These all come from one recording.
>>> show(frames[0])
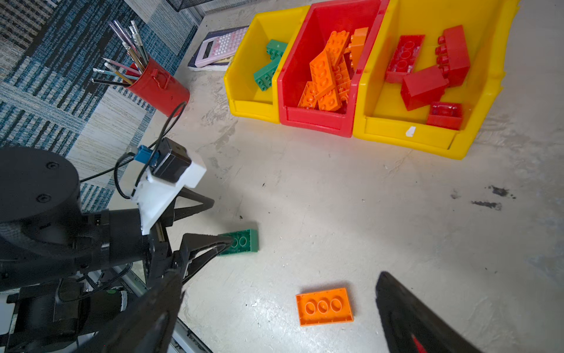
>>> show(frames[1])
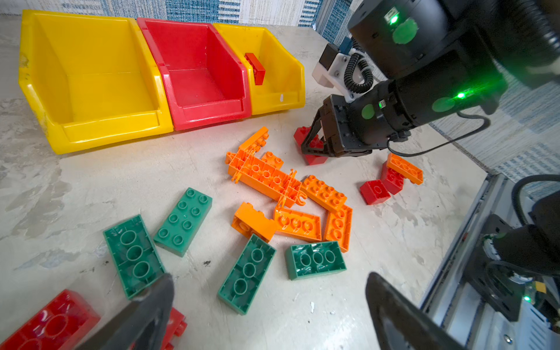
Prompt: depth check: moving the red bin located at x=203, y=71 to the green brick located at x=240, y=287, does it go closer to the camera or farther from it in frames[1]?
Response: Closer.

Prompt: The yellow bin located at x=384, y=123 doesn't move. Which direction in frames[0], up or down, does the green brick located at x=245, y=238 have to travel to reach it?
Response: Up.

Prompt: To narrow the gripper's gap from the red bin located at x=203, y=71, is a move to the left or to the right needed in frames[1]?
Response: Left.

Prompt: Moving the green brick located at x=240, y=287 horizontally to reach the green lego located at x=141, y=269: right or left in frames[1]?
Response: Left.

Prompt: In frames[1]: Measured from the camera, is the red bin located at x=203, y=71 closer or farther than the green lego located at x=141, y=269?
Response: Farther.

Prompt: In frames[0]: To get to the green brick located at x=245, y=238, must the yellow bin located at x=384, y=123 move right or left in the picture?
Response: Left.

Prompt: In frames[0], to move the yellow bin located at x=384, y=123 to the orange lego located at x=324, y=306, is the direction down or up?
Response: Down.

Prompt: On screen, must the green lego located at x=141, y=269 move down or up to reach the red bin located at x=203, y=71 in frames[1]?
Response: Up.

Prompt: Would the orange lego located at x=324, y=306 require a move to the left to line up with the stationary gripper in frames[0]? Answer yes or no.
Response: Yes.

